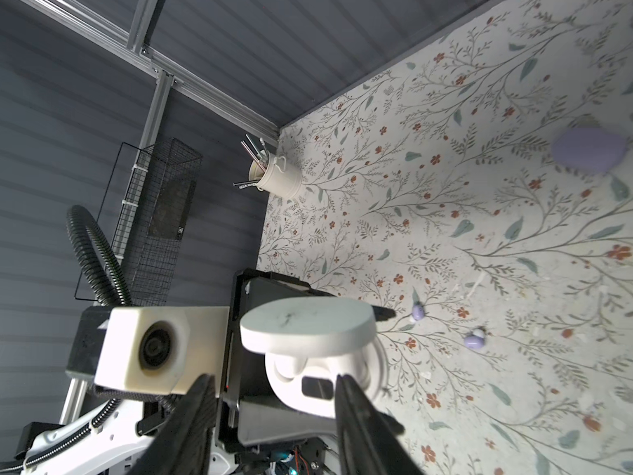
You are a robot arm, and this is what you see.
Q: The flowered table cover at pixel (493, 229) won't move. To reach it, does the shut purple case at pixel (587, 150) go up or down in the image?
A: down
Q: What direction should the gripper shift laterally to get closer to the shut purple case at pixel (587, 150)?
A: right
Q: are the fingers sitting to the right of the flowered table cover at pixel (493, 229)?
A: no
